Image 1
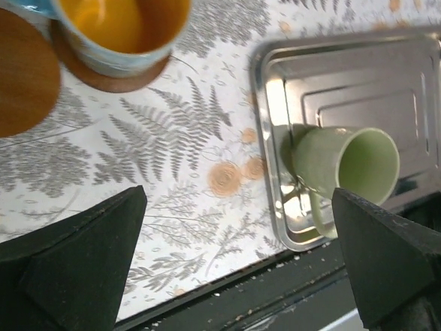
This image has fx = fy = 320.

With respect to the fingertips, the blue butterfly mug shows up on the left side of the frame.
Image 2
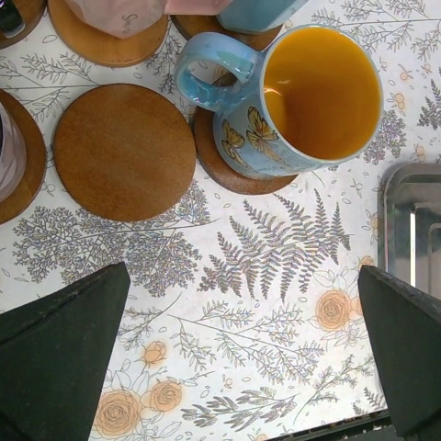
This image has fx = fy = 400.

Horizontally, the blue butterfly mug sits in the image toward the right.
